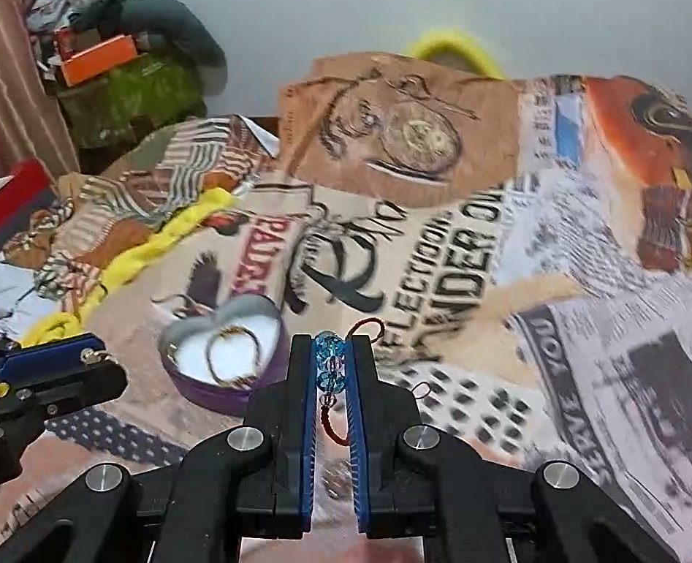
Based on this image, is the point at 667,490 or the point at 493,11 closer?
the point at 667,490

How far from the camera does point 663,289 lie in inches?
12.72

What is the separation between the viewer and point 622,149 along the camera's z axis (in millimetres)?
575

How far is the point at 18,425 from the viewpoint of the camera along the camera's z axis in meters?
0.128

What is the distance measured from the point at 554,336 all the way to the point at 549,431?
0.233 ft

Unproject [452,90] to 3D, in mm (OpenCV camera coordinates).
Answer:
(191, -330, 727)

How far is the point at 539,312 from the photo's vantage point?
294 mm

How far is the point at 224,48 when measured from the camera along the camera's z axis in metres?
1.586

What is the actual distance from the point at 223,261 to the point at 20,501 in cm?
29.1

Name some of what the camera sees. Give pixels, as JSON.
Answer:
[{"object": "blue-bead bracelet", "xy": [331, 367]}]

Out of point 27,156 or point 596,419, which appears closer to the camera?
point 596,419

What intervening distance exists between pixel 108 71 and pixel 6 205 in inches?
25.01

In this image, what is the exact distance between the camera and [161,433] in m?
0.301

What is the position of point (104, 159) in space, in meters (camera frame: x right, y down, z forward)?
(-0.998, -0.492, 1.632)

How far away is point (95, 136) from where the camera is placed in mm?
1539

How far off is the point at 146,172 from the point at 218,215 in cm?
71.4

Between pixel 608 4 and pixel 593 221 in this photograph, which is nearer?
pixel 593 221

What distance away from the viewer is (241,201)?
0.610 m
